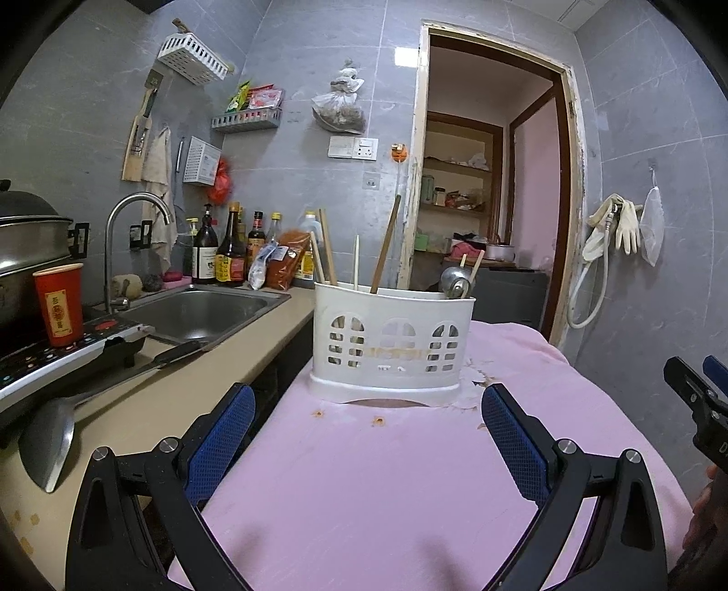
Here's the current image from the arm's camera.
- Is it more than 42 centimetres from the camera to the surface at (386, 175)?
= Yes
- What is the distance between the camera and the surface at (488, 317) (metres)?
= 1.338
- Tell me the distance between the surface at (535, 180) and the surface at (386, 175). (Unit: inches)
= 49.1
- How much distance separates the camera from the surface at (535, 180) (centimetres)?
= 144.9
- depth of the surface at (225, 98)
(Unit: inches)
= 30.7
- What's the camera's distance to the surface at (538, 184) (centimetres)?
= 141.6
